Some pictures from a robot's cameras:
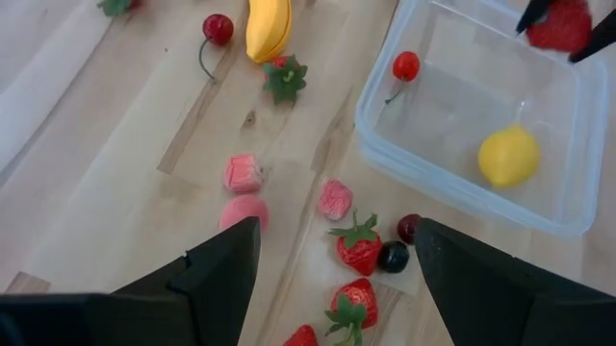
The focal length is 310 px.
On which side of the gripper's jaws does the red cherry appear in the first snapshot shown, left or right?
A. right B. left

A.

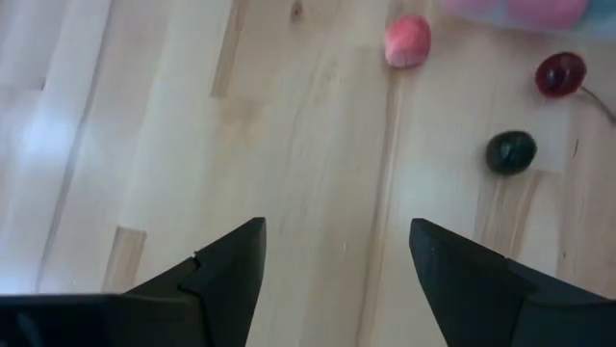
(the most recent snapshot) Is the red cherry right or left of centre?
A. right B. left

A.

